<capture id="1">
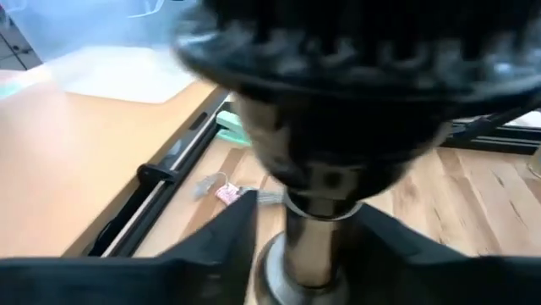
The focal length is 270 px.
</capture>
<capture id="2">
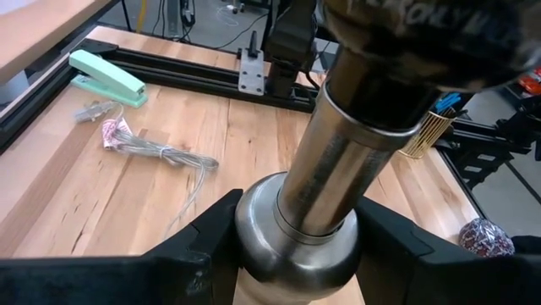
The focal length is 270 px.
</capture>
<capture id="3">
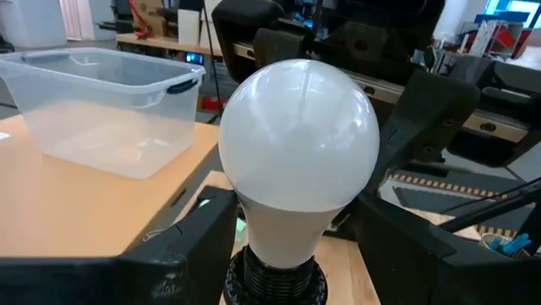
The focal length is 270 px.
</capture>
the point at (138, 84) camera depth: 89.8 cm
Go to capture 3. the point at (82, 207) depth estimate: 62.0 cm
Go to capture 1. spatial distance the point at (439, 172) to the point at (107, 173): 52.5 cm
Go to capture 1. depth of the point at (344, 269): 9.1 cm
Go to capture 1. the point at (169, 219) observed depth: 38.6 cm
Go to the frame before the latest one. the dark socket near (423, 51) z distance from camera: 3.9 cm
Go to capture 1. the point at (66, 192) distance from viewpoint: 37.9 cm
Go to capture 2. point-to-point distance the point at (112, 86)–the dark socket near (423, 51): 43.6 cm
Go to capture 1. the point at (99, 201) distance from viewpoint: 36.5 cm
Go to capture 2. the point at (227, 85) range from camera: 46.8 cm
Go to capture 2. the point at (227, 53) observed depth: 57.9 cm
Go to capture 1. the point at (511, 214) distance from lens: 37.8 cm
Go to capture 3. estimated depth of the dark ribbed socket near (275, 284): 11.9 cm
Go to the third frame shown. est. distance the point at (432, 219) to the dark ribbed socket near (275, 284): 76.3 cm
